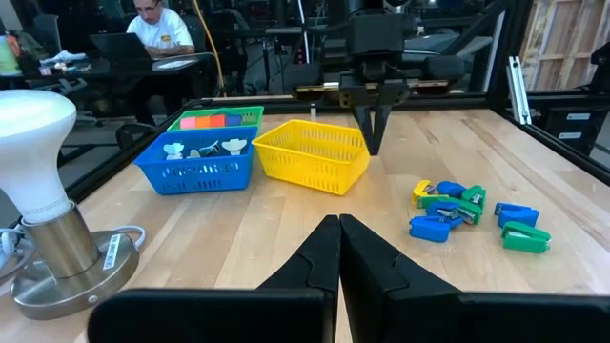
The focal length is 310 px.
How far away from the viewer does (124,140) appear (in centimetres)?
60.7

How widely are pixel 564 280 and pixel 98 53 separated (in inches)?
114.92

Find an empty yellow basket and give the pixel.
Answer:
(313, 151)

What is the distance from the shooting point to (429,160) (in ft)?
1.566

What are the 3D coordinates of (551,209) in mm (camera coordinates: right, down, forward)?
(282, 40, 353)

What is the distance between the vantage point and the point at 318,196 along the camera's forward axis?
405 millimetres

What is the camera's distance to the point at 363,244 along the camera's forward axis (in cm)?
8.0

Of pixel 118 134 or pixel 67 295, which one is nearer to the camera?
pixel 67 295

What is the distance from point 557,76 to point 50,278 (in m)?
3.744

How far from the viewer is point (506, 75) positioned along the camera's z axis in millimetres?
642

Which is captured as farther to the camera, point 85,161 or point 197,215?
point 85,161

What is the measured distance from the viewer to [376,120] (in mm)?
341

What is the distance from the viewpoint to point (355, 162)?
390mm

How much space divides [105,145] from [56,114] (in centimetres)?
356.8

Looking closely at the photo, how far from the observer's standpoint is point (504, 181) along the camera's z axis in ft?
1.349

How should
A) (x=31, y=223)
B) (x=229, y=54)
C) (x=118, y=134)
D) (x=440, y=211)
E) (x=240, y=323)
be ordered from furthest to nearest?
(x=229, y=54), (x=118, y=134), (x=440, y=211), (x=31, y=223), (x=240, y=323)

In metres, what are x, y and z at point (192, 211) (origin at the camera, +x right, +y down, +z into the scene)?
(-0.147, 0.046, 0.391)

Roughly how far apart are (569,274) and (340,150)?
32.1 cm
